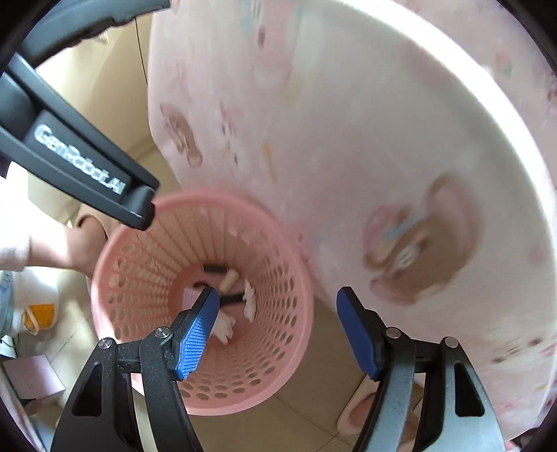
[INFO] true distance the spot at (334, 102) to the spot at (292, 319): 22.0 cm.
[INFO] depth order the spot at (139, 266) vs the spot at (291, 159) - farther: The spot at (139, 266).
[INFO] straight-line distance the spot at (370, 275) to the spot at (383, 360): 7.1 cm.
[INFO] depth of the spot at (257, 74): 8.5 cm.
